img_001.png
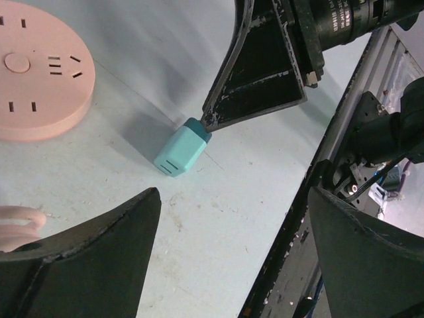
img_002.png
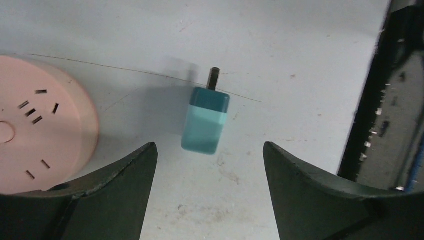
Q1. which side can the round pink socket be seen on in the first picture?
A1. left

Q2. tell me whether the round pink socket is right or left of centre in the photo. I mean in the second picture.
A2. left

